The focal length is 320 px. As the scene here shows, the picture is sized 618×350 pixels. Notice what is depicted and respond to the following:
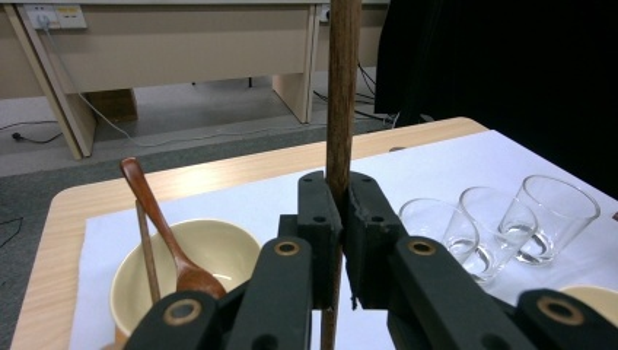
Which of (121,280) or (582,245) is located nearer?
(121,280)

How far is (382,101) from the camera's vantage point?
1.75m

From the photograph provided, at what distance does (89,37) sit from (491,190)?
60.55 inches

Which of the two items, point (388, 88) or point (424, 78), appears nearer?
point (424, 78)

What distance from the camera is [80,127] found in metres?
1.51

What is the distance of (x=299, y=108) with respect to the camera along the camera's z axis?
197.1cm

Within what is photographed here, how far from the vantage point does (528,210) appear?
1.057 ft

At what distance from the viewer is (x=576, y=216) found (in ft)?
1.13

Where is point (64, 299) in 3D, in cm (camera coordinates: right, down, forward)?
(-25.0, 12.7, 32.2)

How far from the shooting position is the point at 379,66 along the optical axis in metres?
1.64

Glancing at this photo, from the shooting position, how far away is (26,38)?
1.19 metres

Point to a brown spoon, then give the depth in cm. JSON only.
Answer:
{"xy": [165, 235], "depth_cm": 28.2}

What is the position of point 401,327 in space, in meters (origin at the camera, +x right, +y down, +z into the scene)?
(0.021, 0.035, 0.072)

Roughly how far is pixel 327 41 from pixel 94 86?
1.15m

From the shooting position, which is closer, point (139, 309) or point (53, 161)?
point (139, 309)

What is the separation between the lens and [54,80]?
1.30 metres

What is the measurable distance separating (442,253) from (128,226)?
0.40 meters

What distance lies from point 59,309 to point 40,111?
2.12m
